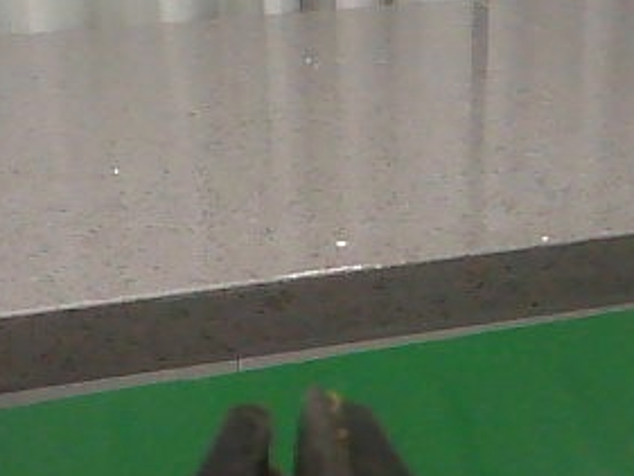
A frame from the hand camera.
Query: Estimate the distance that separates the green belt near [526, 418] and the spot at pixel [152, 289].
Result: Looks like 19.7 cm.
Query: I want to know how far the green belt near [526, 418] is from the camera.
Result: Close to 48.4 cm.
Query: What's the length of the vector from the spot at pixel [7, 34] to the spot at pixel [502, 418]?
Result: That's roughly 82.6 cm.
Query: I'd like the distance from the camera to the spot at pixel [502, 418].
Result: Around 48.5 cm.
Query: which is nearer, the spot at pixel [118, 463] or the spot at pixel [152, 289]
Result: The spot at pixel [118, 463] is closest.
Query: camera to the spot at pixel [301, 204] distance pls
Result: Close to 66.0 cm.
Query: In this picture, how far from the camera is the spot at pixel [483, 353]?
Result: About 53.5 cm from the camera.
